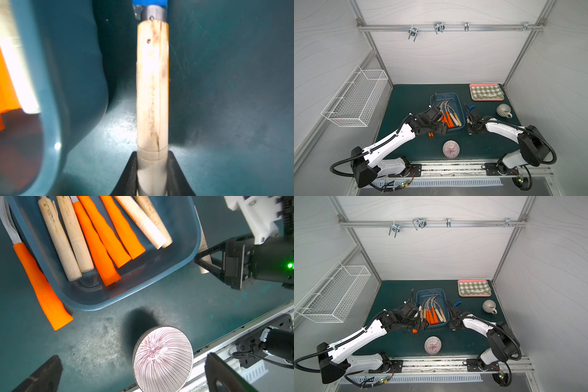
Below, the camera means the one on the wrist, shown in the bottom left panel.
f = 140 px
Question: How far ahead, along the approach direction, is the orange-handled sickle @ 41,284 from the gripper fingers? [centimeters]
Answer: 14.1 centimeters.

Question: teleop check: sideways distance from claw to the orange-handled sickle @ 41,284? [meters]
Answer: That's 0.143 meters to the left.

